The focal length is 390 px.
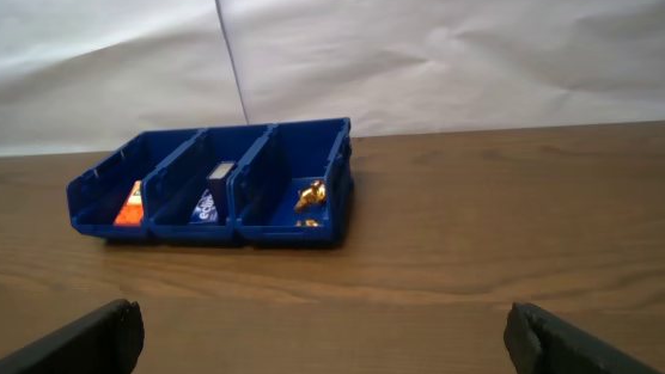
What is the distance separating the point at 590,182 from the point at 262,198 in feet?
1.192

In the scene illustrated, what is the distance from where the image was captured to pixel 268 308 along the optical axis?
1.107 feet

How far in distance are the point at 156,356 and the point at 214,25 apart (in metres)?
0.451

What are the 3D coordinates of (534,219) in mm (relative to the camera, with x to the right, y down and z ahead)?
(202, 32, 393)

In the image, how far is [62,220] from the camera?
521 millimetres

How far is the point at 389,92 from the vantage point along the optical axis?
576mm

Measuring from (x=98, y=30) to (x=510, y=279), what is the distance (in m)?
0.671

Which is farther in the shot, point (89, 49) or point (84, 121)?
point (84, 121)

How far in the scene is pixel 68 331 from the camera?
75 mm

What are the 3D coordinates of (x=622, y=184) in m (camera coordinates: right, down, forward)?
(0.312, -0.003, 0.422)

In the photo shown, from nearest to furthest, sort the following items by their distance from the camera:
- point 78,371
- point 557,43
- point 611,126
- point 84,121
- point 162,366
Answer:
1. point 78,371
2. point 162,366
3. point 557,43
4. point 611,126
5. point 84,121

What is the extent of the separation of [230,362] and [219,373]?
1.1 cm

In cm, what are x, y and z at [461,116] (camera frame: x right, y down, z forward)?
(18.9, -10.4, 57.6)

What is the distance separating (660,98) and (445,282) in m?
0.434

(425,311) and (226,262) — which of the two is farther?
(226,262)

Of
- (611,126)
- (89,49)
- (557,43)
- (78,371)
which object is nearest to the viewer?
(78,371)

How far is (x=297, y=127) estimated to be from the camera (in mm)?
495

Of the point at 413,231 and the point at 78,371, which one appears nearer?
the point at 78,371

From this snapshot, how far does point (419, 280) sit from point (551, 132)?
35.2 centimetres

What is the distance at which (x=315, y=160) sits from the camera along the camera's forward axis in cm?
51.4

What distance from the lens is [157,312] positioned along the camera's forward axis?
35.1 cm

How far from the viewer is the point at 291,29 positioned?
55.3 cm

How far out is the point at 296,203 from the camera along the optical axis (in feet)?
1.539
